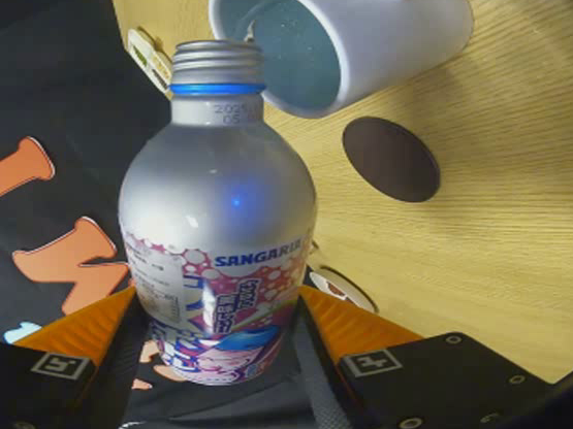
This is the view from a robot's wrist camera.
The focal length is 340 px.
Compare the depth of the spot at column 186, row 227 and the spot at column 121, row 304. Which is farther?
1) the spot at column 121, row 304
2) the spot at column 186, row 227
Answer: 1
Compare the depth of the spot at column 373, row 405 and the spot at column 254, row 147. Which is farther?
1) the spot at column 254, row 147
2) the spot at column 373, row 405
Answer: 1
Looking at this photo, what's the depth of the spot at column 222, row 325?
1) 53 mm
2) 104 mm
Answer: 2
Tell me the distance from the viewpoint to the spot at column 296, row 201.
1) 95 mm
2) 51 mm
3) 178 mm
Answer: 1
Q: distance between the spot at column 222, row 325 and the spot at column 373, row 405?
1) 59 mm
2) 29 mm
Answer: 1
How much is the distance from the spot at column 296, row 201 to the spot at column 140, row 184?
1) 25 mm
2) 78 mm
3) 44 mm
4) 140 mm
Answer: 3
